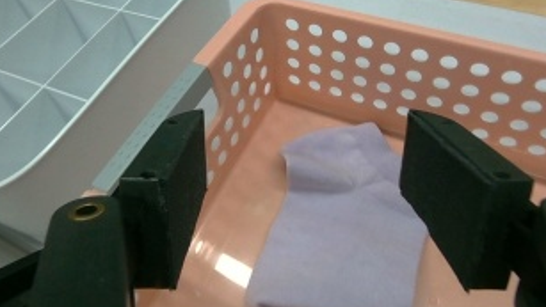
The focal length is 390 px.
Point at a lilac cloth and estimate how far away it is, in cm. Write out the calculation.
Pixel: (333, 277)
Edges: (278, 217), (422, 243)
Apparent size = sqrt((422 - 278)^2 + (243 - 217)^2) = 146 px
Physical size ≈ 7.7 cm
Distance from the camera = focal length * physical size / apparent size = 390 * 7.7 / 146 = 20.6 cm
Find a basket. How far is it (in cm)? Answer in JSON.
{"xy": [317, 66], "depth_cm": 24.7}
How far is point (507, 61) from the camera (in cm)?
18.5
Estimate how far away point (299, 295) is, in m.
0.184
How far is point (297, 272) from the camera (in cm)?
19.2
